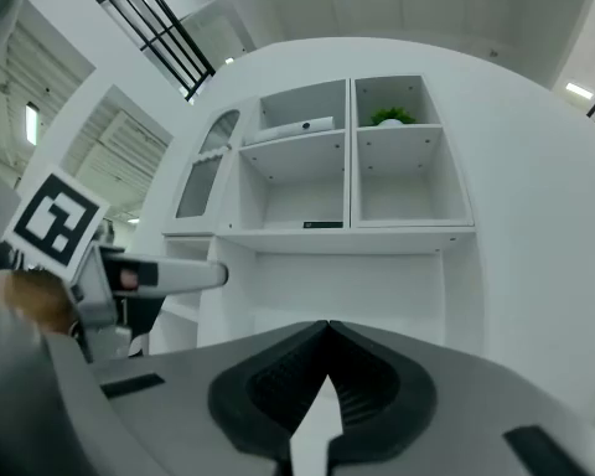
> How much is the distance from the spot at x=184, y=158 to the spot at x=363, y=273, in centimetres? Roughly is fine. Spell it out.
one hundred forty-seven centimetres
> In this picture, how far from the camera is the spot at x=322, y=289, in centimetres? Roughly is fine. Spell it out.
sixty-two centimetres
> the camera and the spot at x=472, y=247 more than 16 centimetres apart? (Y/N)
Y
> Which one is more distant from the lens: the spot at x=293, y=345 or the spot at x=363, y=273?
the spot at x=363, y=273
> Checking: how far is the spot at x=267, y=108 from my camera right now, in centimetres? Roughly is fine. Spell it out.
seventy-six centimetres
